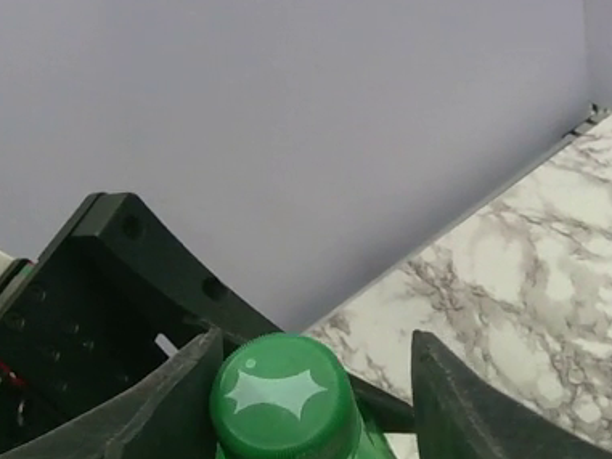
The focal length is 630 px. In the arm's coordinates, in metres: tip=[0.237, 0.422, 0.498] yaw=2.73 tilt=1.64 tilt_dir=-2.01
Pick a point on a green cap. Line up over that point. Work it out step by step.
Green cap: pixel (281, 405)
Going straight down, the gripper lands at: (370, 435)
Offset right in the picture ≈ -0.002 m
Offset up in the picture ≈ -0.024 m, ignoring height (the point only appears above the landing spot because of the viewpoint)
Picture right, in the arm's axes = (cos(yaw), sin(yaw)) = (cos(2.73), sin(2.73)) = (-0.916, 0.400)
Picture up, in the arm's axes = (-sin(yaw), cos(yaw)) = (-0.400, -0.916)
Move = offset right × picture right + offset up × picture up = -0.002 × (-0.916, 0.400) + (-0.024) × (-0.400, -0.916) = (0.011, 0.021) m
Goal = tip + move = (0.237, 0.422) + (0.011, 0.021) = (0.248, 0.443) m
Length of the move = √(0.011² + 0.021²) = 0.024 m
Lined up before the move (within 0.02 m)? 0.024 ≥ 0.02, so no
